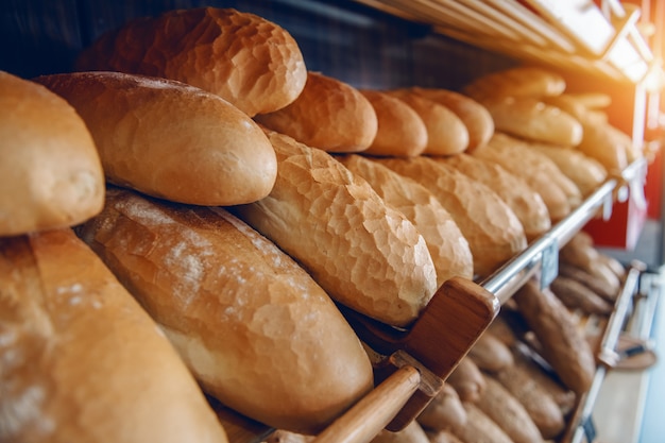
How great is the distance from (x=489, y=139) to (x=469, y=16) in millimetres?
353

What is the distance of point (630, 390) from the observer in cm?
189

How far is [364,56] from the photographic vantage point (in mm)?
1540

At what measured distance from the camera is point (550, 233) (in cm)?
103

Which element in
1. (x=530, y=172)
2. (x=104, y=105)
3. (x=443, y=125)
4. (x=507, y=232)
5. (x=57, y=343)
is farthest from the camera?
(x=530, y=172)

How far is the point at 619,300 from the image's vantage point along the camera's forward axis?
204 centimetres

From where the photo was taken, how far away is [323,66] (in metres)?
1.38

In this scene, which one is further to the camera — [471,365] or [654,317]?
[654,317]

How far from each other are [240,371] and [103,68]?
48 cm

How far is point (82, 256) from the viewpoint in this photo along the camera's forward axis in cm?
43

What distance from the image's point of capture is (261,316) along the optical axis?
495 mm

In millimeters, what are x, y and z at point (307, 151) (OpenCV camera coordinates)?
(-33, -94, 699)

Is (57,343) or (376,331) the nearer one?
(57,343)

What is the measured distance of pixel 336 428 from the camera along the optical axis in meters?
0.44

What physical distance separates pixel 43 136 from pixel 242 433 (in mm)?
325

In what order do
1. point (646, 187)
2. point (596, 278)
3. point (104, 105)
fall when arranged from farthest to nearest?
point (646, 187) > point (596, 278) > point (104, 105)

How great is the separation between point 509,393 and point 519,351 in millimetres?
192

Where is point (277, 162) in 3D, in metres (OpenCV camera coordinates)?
(-0.07, -0.08, 0.67)

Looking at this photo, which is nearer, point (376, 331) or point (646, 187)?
point (376, 331)

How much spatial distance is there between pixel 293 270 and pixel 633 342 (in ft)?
6.64

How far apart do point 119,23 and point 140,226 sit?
567 mm

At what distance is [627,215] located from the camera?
2.61m

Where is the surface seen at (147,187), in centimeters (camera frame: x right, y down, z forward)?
(-19, -4, 54)
